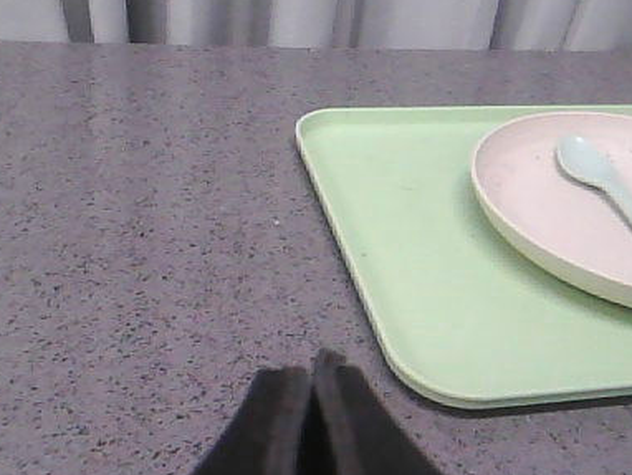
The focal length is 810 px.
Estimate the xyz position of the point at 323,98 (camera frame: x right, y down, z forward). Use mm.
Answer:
(5, -101, 587)

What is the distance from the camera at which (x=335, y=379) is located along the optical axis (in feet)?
0.37

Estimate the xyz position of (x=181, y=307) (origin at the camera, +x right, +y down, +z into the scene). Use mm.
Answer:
(-63, 33, 380)

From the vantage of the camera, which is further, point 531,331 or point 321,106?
point 321,106

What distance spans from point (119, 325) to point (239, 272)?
69mm

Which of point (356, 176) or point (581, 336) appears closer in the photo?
point (581, 336)

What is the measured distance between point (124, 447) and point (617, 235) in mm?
295

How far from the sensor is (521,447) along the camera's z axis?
33.1 centimetres

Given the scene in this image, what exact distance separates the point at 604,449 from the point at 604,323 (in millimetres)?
81

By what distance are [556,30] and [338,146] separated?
305 millimetres

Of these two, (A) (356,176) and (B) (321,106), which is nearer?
(A) (356,176)

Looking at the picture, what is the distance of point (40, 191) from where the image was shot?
450mm

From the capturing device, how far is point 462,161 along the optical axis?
524 millimetres

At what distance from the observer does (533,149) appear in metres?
0.52

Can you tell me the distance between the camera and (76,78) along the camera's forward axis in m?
0.57

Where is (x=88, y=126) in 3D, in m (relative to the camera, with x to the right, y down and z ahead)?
(-0.145, -0.071, 0.517)

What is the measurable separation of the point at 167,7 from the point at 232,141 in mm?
184

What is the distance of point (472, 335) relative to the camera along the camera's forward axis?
0.38 m

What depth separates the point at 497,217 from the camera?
42.1 cm

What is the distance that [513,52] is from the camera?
70.3cm

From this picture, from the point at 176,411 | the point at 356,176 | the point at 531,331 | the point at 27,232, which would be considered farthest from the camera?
the point at 356,176

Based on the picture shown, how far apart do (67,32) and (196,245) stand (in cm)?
29.6

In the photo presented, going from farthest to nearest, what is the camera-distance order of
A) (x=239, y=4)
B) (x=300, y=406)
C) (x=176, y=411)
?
(x=239, y=4) > (x=176, y=411) > (x=300, y=406)
